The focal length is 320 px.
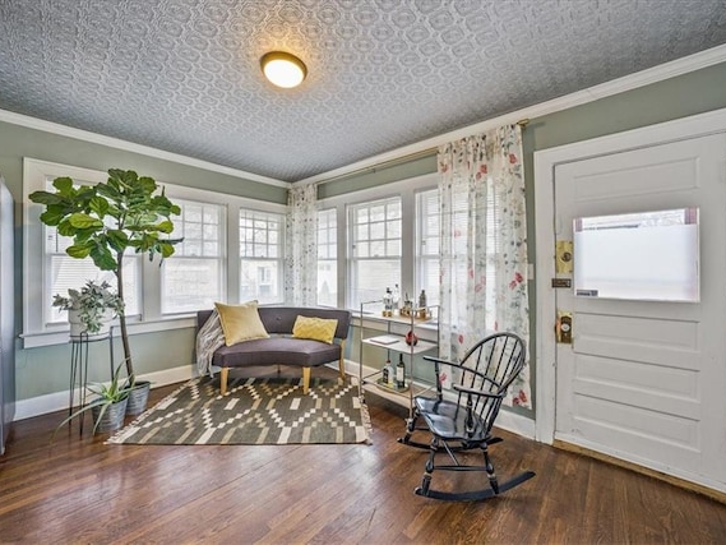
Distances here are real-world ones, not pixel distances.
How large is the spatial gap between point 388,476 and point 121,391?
2.38 metres

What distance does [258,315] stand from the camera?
12.7ft

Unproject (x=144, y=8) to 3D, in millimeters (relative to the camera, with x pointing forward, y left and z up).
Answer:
(1544, 1093, 1317)

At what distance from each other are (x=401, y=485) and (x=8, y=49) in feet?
11.6

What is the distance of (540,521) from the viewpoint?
168cm

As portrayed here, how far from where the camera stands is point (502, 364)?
2.56m

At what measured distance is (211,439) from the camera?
2380mm

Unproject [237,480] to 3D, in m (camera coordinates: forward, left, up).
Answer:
(1.94, 0.78, -1.29)

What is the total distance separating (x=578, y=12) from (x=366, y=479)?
112 inches

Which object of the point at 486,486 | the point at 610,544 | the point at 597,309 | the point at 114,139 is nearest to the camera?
the point at 610,544

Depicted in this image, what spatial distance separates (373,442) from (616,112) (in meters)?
2.91

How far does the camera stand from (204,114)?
263 cm

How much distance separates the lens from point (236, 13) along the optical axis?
1579 mm

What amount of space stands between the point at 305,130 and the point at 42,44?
1765 millimetres

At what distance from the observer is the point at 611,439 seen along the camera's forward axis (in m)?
2.23

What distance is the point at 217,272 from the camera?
3998mm

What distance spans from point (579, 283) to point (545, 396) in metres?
0.89

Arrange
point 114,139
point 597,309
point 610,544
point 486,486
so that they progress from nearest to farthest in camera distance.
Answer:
point 610,544 → point 486,486 → point 597,309 → point 114,139

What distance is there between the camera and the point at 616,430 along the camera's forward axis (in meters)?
2.21

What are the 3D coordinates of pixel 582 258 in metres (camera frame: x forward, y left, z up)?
(2.33, -1.57, 0.10)

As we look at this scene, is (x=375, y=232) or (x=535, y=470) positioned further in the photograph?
(x=375, y=232)

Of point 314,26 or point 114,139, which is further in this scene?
point 114,139
